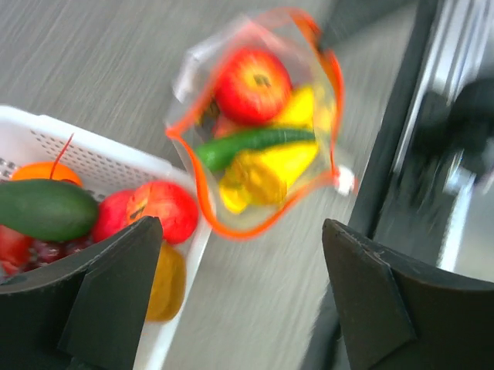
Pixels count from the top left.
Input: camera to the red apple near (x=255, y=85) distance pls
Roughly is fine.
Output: around 281 mm
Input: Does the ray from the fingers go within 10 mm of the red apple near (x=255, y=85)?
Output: no
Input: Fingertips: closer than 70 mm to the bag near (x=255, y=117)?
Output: no
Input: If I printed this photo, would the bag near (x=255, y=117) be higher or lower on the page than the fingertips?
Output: higher
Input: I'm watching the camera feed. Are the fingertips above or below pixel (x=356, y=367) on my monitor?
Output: above
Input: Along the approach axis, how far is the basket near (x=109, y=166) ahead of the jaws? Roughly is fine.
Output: around 145 mm
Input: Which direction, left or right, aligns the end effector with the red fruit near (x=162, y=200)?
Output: left
